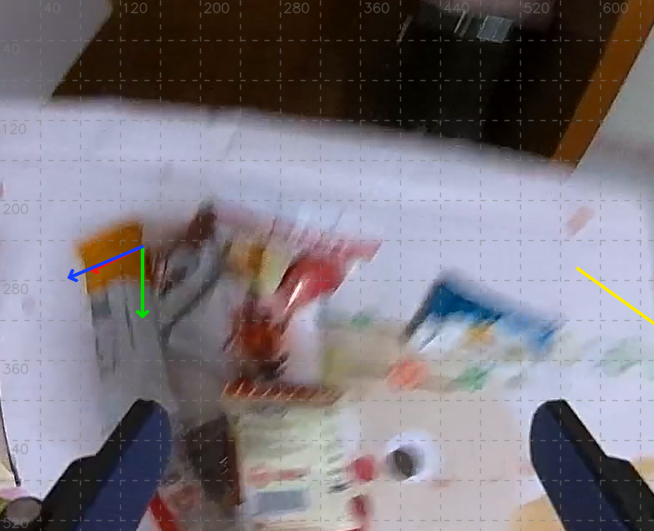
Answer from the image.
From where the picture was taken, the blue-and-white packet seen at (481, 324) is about 27.5 cm away.
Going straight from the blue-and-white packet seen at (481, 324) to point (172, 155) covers 24.3 cm.
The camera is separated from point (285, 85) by 127.5 cm.
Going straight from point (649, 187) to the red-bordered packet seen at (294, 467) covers 91.1 cm.
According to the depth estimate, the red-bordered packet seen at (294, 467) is 23.1 cm from the camera.
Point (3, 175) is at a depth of 35.5 cm.
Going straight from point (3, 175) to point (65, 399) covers 20.4 cm.
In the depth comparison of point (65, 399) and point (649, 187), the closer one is point (65, 399).
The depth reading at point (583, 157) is 80.5 cm.
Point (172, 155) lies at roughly 35.7 cm from the camera.
